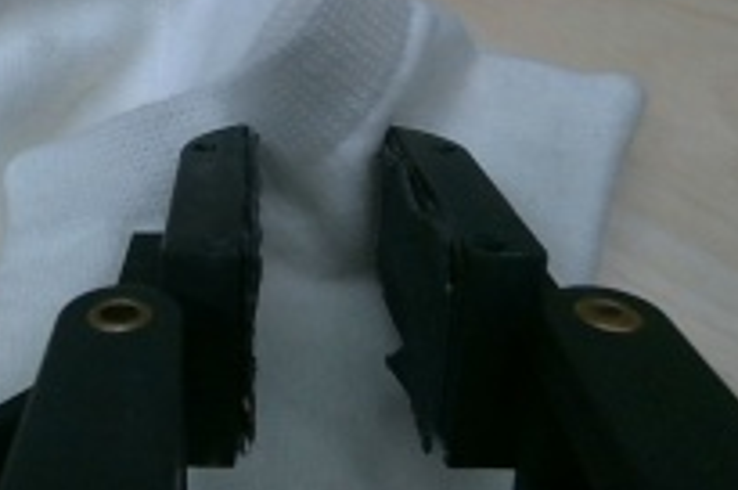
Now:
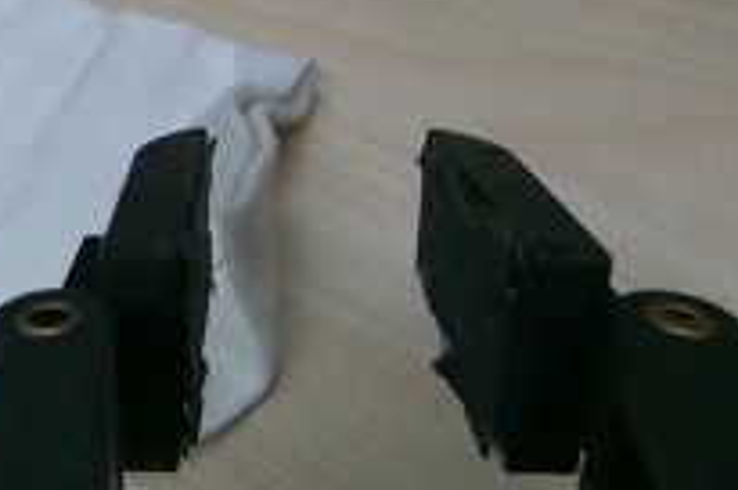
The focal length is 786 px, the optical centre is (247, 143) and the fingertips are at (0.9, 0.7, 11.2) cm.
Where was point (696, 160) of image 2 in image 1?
[500, 24]
